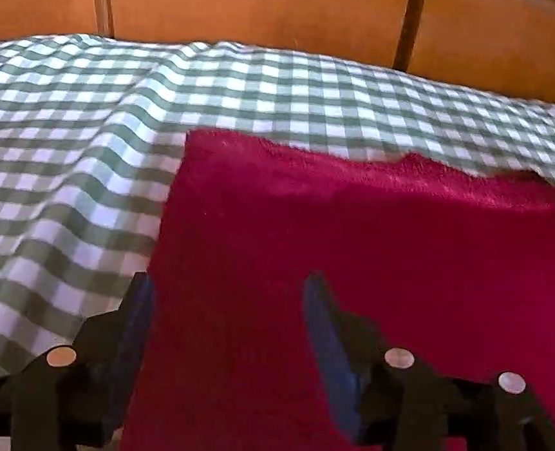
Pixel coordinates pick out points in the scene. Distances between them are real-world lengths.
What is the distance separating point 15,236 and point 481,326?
0.27 m

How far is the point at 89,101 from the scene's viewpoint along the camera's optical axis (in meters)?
0.31

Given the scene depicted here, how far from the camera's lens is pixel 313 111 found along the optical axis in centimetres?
32.6

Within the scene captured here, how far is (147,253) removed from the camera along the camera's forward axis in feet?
0.70

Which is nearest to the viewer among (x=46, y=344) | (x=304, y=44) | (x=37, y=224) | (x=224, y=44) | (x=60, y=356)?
(x=60, y=356)

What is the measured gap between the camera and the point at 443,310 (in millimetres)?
193

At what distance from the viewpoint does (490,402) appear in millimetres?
71

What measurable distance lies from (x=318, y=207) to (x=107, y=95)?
0.752 feet

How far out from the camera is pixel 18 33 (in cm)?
42.6

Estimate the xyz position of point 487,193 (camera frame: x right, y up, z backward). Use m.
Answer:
(0.142, 0.018, -0.241)

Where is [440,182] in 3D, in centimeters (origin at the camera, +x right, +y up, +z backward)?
(10.5, 2.5, -24.0)

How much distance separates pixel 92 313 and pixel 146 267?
0.04 metres

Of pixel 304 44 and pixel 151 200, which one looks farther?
pixel 304 44

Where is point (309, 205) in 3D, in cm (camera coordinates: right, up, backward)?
(1.8, 1.1, -21.9)

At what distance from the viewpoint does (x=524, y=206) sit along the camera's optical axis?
0.783ft

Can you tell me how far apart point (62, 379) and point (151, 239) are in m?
0.15

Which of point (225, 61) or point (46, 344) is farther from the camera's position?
point (225, 61)

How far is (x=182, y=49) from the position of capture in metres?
0.38

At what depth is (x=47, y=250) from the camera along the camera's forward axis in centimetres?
18.3

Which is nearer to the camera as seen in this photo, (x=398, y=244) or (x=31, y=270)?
(x=31, y=270)

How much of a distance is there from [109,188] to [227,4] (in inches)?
12.21

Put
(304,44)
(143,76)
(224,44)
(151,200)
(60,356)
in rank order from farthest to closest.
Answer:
(304,44) → (224,44) → (143,76) → (151,200) → (60,356)

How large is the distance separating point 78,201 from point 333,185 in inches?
5.87
